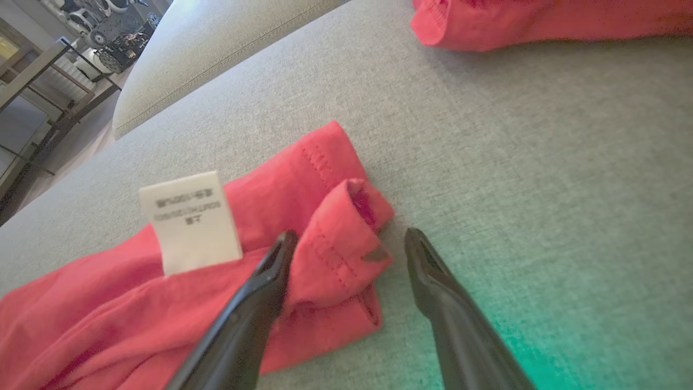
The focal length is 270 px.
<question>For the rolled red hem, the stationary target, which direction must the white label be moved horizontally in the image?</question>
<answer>right</answer>
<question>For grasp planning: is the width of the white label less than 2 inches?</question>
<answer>yep</answer>
